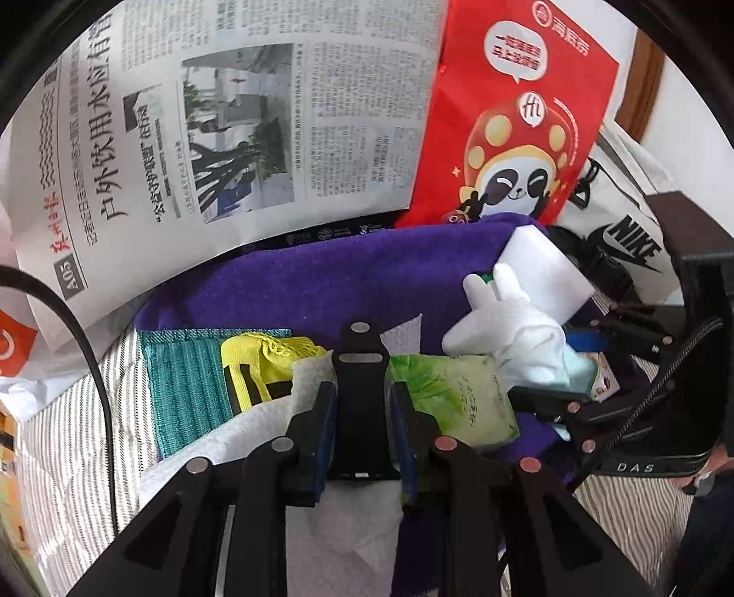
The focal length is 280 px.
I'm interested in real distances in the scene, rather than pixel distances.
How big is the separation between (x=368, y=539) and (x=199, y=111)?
220 mm

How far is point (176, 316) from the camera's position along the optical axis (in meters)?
0.148

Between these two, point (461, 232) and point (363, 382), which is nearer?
point (363, 382)

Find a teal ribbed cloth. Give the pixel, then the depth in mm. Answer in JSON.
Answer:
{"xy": [184, 381], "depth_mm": 109}

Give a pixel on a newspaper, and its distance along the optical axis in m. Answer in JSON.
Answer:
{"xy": [230, 129], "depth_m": 0.117}

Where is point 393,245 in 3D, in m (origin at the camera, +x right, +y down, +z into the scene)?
(0.023, -0.055, 0.205)

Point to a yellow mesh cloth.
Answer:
(266,358)

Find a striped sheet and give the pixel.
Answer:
[69,436]

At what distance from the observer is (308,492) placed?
0.065 meters

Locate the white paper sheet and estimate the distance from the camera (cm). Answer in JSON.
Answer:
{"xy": [257, 423], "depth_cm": 9.3}

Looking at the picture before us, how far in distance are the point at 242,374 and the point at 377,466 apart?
67 mm

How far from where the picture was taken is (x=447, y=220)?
0.233 m

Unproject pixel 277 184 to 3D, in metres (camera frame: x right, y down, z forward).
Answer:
(-0.052, -0.083, 0.154)

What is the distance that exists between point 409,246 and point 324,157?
0.094 m

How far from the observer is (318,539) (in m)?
0.088

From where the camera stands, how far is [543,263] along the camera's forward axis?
18.0 centimetres

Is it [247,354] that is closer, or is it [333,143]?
[247,354]

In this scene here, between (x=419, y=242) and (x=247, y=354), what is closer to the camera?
(x=247, y=354)

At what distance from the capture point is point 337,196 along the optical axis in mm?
180

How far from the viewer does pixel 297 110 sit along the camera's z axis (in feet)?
0.408

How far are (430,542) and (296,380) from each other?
0.111 meters

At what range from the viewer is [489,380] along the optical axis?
13.7cm
